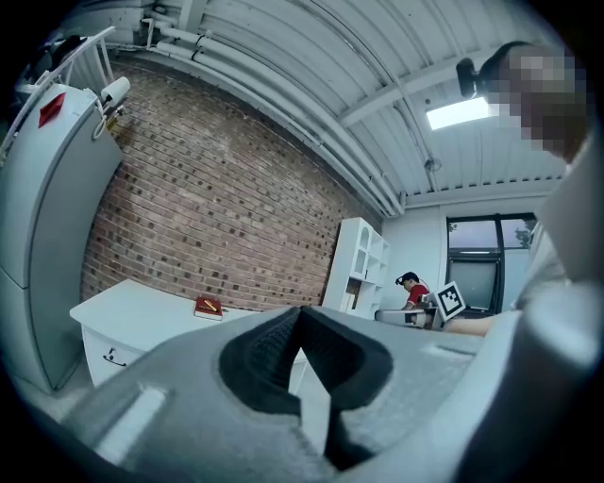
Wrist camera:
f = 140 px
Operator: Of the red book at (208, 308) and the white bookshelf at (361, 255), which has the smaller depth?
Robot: red book
